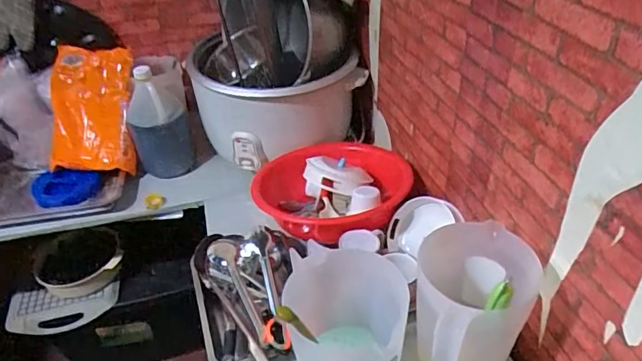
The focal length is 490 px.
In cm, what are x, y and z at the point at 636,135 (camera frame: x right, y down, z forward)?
(34.7, -4.9, 52.8)

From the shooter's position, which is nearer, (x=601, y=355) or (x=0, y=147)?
(x=601, y=355)

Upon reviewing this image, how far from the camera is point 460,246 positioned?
76.3 cm

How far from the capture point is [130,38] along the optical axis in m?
1.249

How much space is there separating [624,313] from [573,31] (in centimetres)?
35.1

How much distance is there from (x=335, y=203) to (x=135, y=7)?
2.152ft

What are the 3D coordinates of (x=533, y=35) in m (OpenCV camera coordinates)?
(0.288, -0.197, 0.657)

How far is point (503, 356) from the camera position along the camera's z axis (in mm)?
679

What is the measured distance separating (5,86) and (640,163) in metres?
1.295

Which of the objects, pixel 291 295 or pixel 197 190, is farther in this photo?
pixel 197 190

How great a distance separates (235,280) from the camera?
941mm

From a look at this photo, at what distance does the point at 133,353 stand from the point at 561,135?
1384 mm

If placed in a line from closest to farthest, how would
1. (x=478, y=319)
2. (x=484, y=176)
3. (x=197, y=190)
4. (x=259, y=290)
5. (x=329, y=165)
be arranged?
(x=478, y=319), (x=484, y=176), (x=259, y=290), (x=329, y=165), (x=197, y=190)

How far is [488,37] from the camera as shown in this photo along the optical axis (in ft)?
2.497

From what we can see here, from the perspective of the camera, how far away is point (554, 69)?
2.047 feet

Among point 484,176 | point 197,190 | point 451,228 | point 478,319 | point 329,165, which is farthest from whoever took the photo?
point 197,190

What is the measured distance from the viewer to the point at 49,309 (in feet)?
4.372

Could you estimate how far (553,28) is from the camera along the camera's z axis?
622 millimetres

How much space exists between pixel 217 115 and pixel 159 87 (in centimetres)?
15.9

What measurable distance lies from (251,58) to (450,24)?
49.4cm

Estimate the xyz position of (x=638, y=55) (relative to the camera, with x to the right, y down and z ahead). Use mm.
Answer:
(335, -132, 508)

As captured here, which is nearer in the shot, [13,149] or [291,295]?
[291,295]

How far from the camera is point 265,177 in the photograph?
123.2cm
